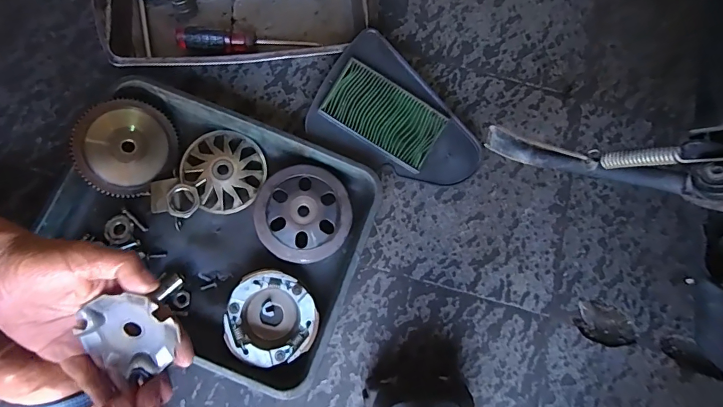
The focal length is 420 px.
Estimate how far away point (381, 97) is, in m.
0.509
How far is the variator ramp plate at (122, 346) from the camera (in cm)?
33.8
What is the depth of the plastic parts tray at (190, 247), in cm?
50.5
